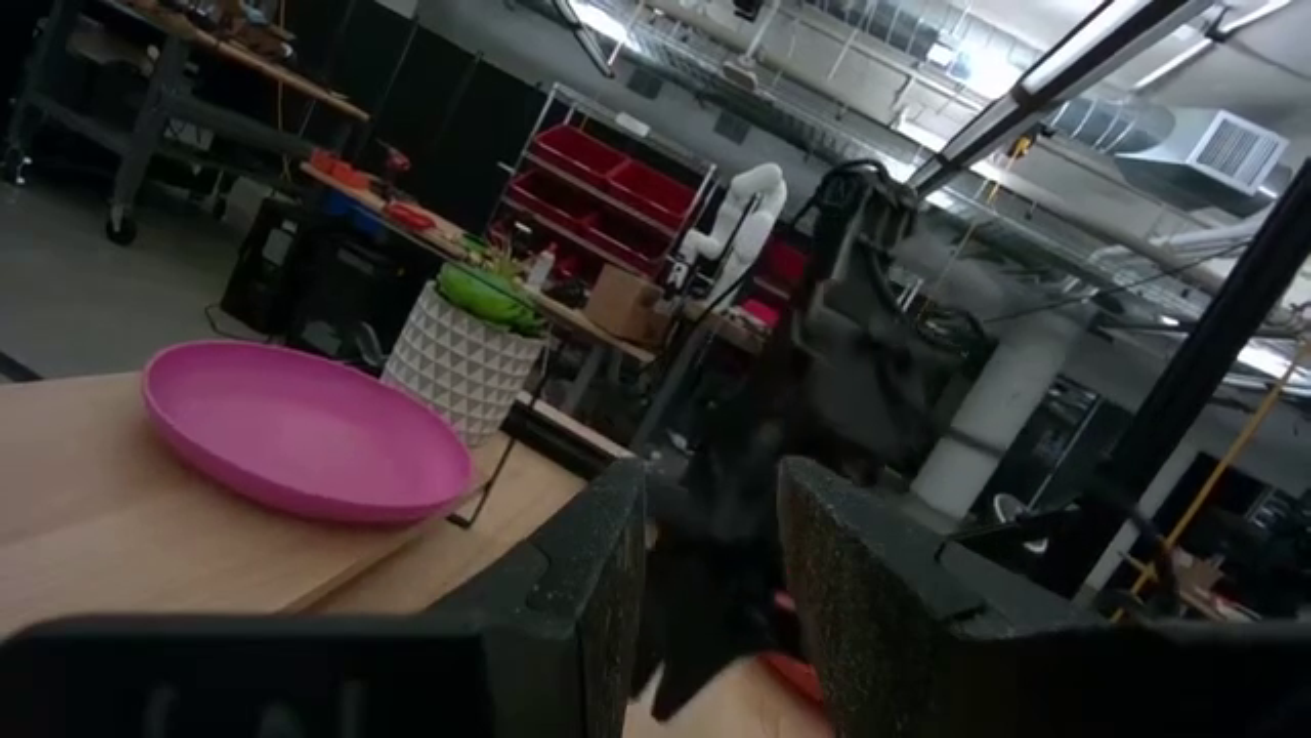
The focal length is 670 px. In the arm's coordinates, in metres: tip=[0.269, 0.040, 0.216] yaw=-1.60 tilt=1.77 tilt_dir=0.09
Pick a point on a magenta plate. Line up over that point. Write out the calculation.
Magenta plate: pixel (304, 429)
Where the gripper would land: below the picture
Gap right in the picture ≈ -0.193 m
Gap up in the picture ≈ 0.333 m
Picture right, in the arm's axes = (cos(yaw), sin(yaw)) = (cos(-1.60), sin(-1.60)) = (-0.029, -1.000)
Picture up, in the arm's axes = (-sin(yaw), cos(yaw)) = (1.000, -0.029)
Move = gap right × picture right + gap up × picture up = -0.193 × (-0.029, -1.000) + 0.333 × (1.000, -0.029) = (0.339, 0.183) m
Target = tip + move = (0.269, 0.040) + (0.339, 0.183) = (0.608, 0.223) m
Distance to move = √(0.339² + 0.183²) = 0.385 m
Lined up before moving (within 0.02 m)? 0.385 ≥ 0.02, so no
